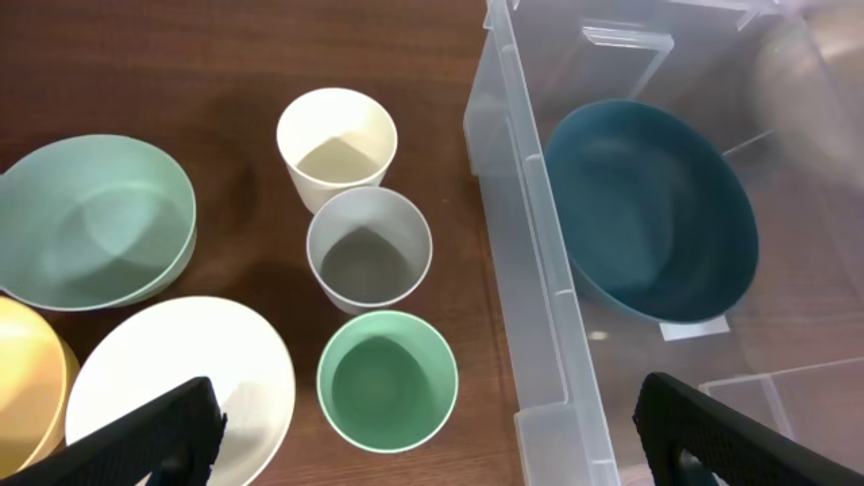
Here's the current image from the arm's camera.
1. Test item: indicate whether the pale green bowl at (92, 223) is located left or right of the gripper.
Left.
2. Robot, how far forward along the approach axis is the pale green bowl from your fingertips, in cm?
21.5 cm.
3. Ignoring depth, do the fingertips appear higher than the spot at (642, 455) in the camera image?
Yes.
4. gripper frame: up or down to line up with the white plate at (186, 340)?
Down.
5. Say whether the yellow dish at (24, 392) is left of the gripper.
Yes.
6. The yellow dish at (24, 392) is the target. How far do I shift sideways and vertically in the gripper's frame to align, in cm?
25.3 cm left; 12.8 cm down.
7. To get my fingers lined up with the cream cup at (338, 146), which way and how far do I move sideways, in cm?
7.7 cm left.
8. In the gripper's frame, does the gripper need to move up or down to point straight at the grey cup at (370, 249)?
Down.
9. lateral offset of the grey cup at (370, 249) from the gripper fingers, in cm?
5.0 cm left.
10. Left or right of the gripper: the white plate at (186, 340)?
Left.
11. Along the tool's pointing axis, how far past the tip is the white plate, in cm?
15.8 cm.
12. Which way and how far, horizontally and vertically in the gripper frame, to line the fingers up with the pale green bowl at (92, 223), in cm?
24.6 cm left; 5.2 cm down.
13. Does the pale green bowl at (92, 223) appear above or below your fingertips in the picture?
Above.
